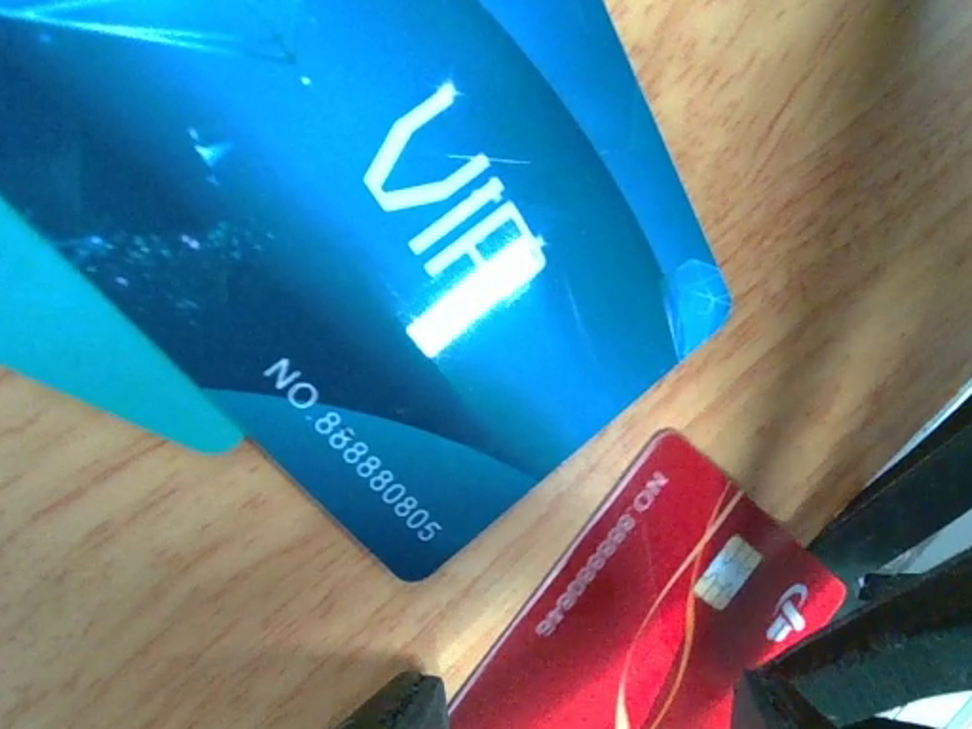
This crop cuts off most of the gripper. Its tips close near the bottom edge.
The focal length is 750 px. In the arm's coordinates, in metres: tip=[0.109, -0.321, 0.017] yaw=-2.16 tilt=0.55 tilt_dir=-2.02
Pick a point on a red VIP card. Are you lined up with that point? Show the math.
Red VIP card: pixel (591, 722)
Where the gripper would land: (550, 670)
Offset right in the picture: about 0.006 m
Offset up in the picture: about -0.011 m
Picture right, in the arm's axes = (cos(yaw), sin(yaw)) = (cos(-2.16), sin(-2.16)) = (-0.556, -0.831)
Picture up, in the arm's axes = (-sin(yaw), cos(yaw)) = (0.831, -0.556)
Move = offset right * picture right + offset up * picture up = 0.006 * (-0.556, -0.831) + (-0.011) * (0.831, -0.556) = (-0.012, 0.001) m
New position = tip + move = (0.109, -0.321) + (-0.012, 0.001) = (0.097, -0.320) m
Distance to move = sqrt((-0.012)^2 + 0.001^2) = 0.012 m
Lined up (within 0.02 m)? 0.012 < 0.02, so yes
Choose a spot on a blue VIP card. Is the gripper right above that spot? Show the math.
Blue VIP card: pixel (401, 223)
Where the gripper would land: (550, 670)
Offset right in the picture: about -0.017 m
Offset up in the picture: about 0.061 m
Picture right, in the arm's axes = (cos(yaw), sin(yaw)) = (cos(-2.16), sin(-2.16)) = (-0.556, -0.831)
Picture up, in the arm's axes = (-sin(yaw), cos(yaw)) = (0.831, -0.556)
Move = offset right * picture right + offset up * picture up = -0.017 * (-0.556, -0.831) + 0.061 * (0.831, -0.556) = (0.060, -0.020) m
New position = tip + move = (0.109, -0.321) + (0.060, -0.020) = (0.169, -0.341) m
Distance to move = sqrt(0.060^2 + (-0.020)^2) = 0.063 m
Lined up (within 0.02 m)? 0.063 >= 0.02, so no
